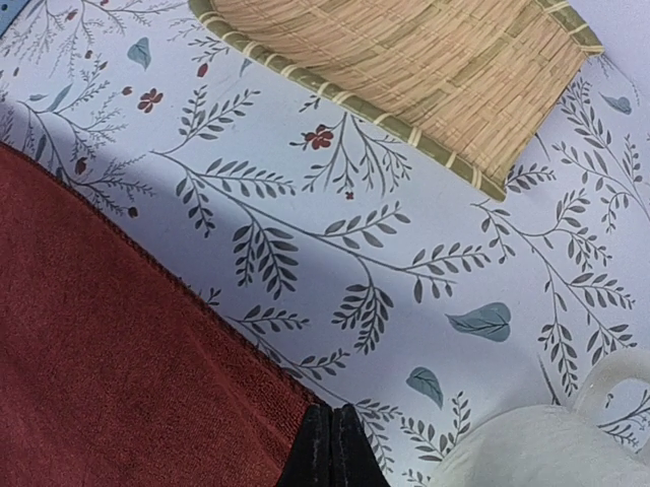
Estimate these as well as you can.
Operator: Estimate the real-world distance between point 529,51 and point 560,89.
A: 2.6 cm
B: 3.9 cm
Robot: A
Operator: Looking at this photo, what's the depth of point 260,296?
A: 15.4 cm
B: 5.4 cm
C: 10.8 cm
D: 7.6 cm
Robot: A
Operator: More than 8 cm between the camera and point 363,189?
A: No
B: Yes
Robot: B
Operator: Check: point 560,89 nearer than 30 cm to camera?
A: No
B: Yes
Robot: B
